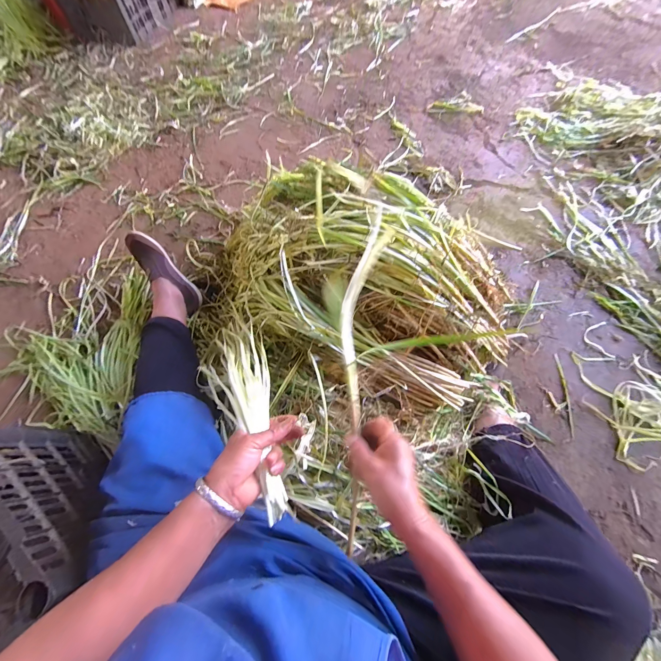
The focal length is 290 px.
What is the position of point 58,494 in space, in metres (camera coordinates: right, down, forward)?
(-0.466, 0.280, 0.501)

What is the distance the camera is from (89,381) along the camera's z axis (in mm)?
729

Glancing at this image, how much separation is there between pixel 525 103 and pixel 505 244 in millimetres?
842

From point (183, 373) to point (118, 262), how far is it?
47.7 cm

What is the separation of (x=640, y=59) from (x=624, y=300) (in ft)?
5.050

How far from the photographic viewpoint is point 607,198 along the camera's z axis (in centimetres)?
104.2

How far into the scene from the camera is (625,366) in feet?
2.615

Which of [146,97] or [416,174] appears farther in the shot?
[146,97]

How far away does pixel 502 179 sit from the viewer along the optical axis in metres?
1.078

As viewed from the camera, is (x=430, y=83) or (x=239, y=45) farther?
(x=239, y=45)

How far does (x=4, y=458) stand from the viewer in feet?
1.588

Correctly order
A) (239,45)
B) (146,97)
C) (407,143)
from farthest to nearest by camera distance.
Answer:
(239,45), (146,97), (407,143)

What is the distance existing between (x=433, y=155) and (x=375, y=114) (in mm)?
335

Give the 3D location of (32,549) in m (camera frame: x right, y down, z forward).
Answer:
(-0.399, 0.293, 0.392)

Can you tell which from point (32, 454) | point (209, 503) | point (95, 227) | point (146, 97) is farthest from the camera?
point (146, 97)

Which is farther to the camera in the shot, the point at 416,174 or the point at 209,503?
the point at 416,174

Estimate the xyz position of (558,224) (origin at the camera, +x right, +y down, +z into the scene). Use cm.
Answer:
(77.1, -35.9, 99.0)

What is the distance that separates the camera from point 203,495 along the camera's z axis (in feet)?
1.085

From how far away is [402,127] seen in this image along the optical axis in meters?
1.193

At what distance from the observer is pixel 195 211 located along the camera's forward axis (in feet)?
3.281

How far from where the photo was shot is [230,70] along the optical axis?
139.4 centimetres

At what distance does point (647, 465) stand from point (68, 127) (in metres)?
2.132

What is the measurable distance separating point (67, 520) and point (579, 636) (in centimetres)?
72.5
